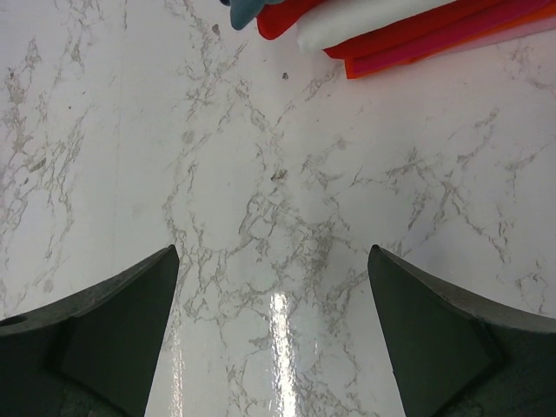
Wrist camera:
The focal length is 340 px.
What forward advance puts the fingertips level with the orange cloth @ (532, 17)?
1) 133 millimetres 2) 276 millimetres
1
Determine if the orange cloth @ (532, 17) is positioned left of the end effector.
1) Yes 2) No
2
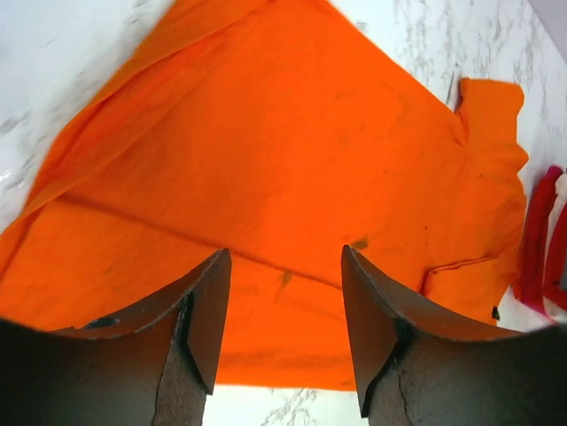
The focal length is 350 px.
What forward advance puts the fingertips level with the orange cloth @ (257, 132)?
1) 26 millimetres 2) 46 millimetres 3) 81 millimetres 4) 142 millimetres
4
Determine if the orange cloth is positioned left of the end effector.
1) No 2) Yes
2
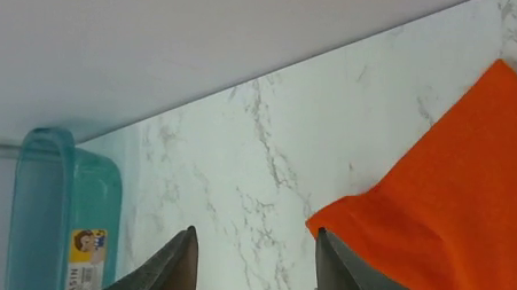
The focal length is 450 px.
What forward advance puts the fingertips level with the orange cloth @ (499, 218)?
1) 94 millimetres 2) 58 millimetres
2
Determine if the orange cloth @ (499, 218) is positioned left of the end effector.
1) Yes 2) No
2
